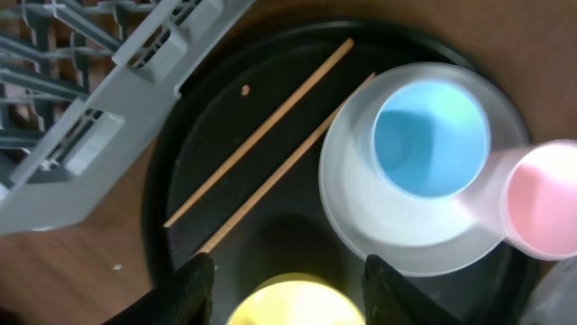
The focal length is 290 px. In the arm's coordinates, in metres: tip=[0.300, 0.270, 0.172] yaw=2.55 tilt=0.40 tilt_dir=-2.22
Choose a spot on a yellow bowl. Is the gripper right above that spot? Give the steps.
Yellow bowl: pixel (293, 301)
Going straight down, the gripper lands at: (282, 194)
Offset right in the image ≈ 0.011 m
Offset up in the image ≈ -0.097 m
Image right, in the arm's axes = (cos(yaw), sin(yaw)) = (cos(2.55), sin(2.55)) = (-0.830, 0.558)
Image up, in the arm's axes = (-sin(yaw), cos(yaw)) = (-0.558, -0.830)
Move = offset right × image right + offset up × image up = 0.011 × (-0.830, 0.558) + (-0.097) × (-0.558, -0.830) = (0.045, 0.087) m
Target = tip + move = (0.300, 0.270) + (0.045, 0.087) = (0.345, 0.357) m
Distance to move = √(0.045² + 0.087²) = 0.098 m
Lined up (within 0.02 m)? 0.098 ≥ 0.02, so no
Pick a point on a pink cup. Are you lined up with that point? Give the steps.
Pink cup: pixel (519, 198)
Going straight down, the gripper lands at: (282, 194)
Offset right in the image ≈ 0.158 m
Offset up in the image ≈ 0.009 m
Image right, in the arm's axes = (cos(yaw), sin(yaw)) = (cos(2.55), sin(2.55)) = (-0.830, 0.558)
Image up, in the arm's axes = (-sin(yaw), cos(yaw)) = (-0.558, -0.830)
Move = offset right × image right + offset up × image up = 0.158 × (-0.830, 0.558) + 0.009 × (-0.558, -0.830) = (-0.136, 0.081) m
Target = tip + move = (0.300, 0.270) + (-0.136, 0.081) = (0.164, 0.351) m
Distance to move = √((-0.136)² + 0.081²) = 0.158 m
Lined up (within 0.02 m)? 0.158 ≥ 0.02, so no
